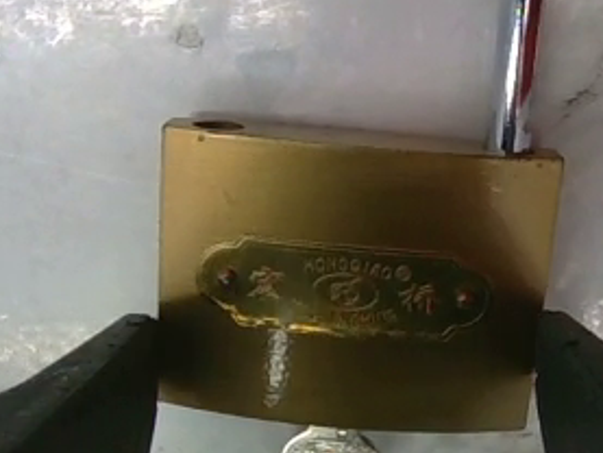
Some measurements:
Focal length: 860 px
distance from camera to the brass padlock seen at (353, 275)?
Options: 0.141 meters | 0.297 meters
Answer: 0.141 meters
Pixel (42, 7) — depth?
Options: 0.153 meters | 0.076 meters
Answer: 0.153 meters
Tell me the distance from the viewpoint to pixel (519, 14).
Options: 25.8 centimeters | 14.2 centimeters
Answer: 14.2 centimeters
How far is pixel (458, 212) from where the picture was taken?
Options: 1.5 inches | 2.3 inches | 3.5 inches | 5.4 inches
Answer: 5.4 inches
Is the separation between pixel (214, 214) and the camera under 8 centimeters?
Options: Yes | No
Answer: No
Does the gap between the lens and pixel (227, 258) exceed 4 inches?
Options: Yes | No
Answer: Yes
